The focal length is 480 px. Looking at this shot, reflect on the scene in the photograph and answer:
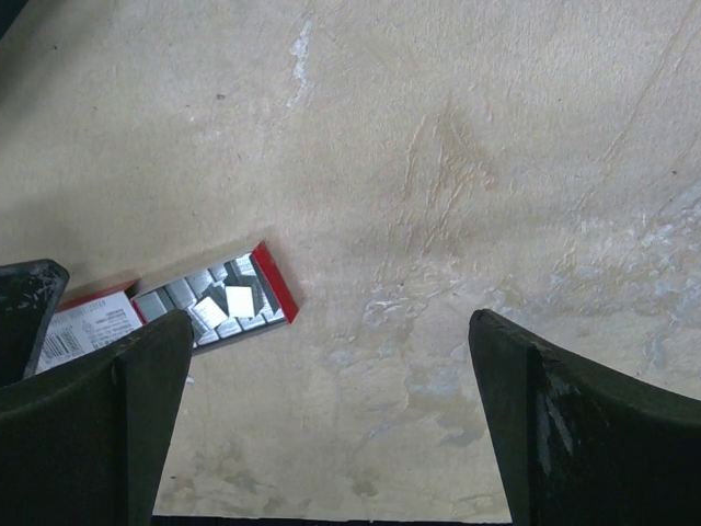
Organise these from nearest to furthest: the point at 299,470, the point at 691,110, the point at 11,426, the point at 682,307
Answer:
the point at 11,426 → the point at 691,110 → the point at 682,307 → the point at 299,470

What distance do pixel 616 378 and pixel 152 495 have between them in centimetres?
11.0

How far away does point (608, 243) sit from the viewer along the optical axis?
18.3cm

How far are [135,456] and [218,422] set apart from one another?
5.84 inches

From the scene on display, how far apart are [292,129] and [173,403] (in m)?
0.109

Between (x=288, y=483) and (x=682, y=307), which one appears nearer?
(x=682, y=307)

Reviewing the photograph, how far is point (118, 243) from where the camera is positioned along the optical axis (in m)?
0.216

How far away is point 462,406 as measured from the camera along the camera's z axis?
0.220 m

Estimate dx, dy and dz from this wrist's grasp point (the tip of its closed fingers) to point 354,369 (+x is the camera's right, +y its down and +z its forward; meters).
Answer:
(0.008, 0.032, 0.072)

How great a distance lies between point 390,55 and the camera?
0.170 meters

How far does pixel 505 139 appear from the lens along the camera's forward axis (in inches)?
6.87

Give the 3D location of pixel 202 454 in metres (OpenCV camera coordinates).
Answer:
(-0.082, 0.106, 0.258)

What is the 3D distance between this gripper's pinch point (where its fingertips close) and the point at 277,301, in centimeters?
5.5

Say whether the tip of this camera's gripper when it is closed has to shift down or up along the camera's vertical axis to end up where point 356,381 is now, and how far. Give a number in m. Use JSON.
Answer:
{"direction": "down", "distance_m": 0.038}

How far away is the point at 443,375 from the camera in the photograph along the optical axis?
8.48 inches

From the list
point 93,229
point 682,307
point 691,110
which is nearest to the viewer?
point 691,110

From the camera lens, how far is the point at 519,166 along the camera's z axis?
0.581ft

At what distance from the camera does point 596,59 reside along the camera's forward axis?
0.161m

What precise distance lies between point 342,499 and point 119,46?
239 millimetres

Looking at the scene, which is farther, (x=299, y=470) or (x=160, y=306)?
(x=299, y=470)

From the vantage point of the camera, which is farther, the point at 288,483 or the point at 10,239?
the point at 288,483

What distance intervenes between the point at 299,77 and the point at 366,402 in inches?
5.80

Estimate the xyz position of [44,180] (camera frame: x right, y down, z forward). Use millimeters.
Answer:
(-138, -37, 209)

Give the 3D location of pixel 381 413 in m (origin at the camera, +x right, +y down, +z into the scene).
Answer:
(0.015, 0.072, 0.228)

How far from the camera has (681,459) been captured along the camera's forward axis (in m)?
0.060

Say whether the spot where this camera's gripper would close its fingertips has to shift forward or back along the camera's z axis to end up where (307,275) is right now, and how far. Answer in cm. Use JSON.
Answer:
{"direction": "forward", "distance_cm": 5.8}

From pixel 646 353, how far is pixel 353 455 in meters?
0.142
